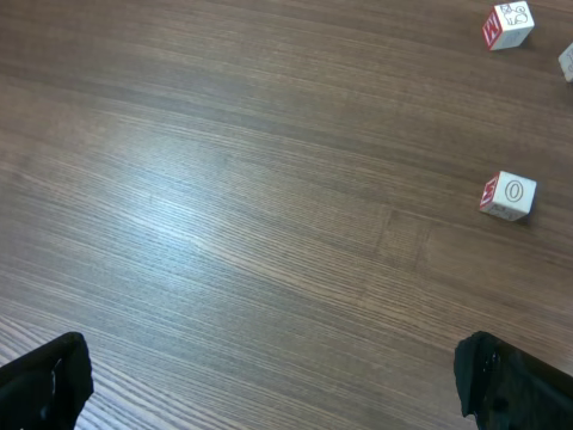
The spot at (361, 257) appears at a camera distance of 0.355m.
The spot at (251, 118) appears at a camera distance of 0.399m.
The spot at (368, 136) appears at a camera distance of 0.388m.
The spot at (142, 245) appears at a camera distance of 0.366m.
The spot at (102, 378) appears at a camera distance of 0.334m.
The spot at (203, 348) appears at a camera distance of 0.338m.
